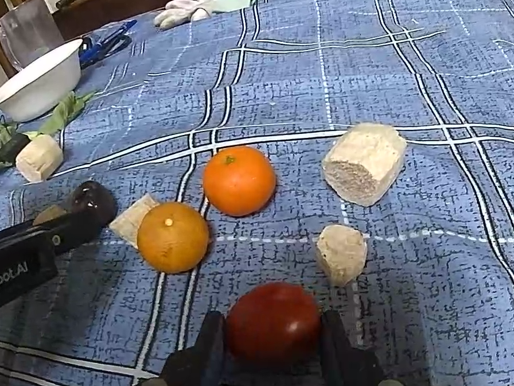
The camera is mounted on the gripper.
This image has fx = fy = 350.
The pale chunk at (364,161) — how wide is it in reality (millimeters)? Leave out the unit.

31

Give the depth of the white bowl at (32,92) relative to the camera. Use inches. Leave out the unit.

12.4

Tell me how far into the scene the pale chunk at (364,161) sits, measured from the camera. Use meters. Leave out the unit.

0.145

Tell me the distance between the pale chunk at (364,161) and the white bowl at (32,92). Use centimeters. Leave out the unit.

37.8

